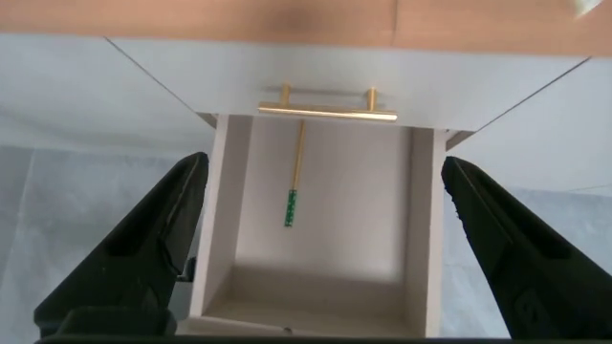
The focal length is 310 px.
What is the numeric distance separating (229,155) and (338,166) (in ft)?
0.729

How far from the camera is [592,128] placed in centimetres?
35.1

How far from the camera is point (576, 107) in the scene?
301mm

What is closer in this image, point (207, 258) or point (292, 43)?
point (292, 43)

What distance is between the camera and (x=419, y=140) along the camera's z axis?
0.570m

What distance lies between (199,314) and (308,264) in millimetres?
218

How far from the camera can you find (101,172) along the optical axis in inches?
44.71

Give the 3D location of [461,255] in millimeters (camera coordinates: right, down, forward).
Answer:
(475, 252, 944)

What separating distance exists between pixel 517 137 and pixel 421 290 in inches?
10.27

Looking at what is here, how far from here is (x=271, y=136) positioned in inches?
24.95

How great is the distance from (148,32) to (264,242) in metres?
0.442

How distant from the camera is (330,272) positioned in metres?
0.598

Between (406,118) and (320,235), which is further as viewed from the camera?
(320,235)

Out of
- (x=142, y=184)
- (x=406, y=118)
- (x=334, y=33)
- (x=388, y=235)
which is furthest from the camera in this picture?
(x=142, y=184)

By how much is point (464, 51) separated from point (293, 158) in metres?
0.432

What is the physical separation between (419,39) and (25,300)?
149.0 cm

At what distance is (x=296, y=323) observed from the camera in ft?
1.631

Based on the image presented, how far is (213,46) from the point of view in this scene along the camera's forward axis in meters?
0.252

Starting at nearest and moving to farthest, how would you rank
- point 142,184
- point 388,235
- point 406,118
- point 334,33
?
point 334,33 → point 406,118 → point 388,235 → point 142,184

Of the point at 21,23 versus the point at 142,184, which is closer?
the point at 21,23

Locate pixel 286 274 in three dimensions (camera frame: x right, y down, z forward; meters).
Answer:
(-0.034, 0.196, 0.600)

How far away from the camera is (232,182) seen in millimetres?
543

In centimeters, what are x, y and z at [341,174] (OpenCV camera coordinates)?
(7.5, 0.4, 62.1)
